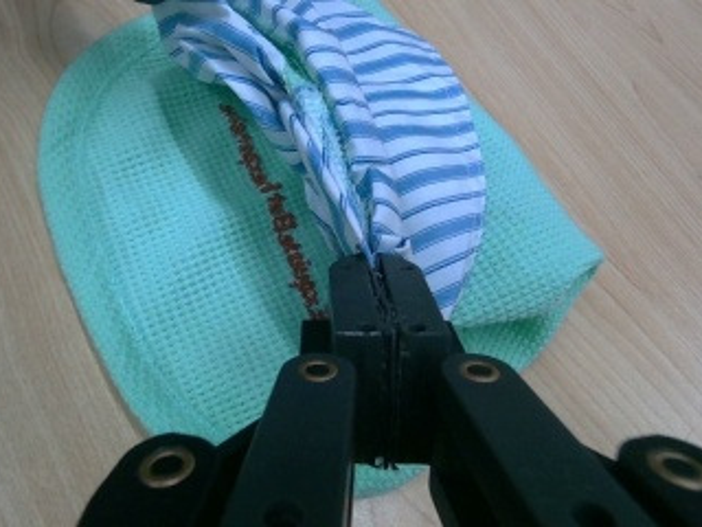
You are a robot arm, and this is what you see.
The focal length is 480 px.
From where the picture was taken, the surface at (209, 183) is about 0.16 metres away.
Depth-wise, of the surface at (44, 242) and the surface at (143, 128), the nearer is the surface at (44, 242).
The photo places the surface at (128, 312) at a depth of 0.13 metres.
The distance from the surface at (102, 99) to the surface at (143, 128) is 0.02 metres.
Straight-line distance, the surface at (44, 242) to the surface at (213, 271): 0.05 metres.
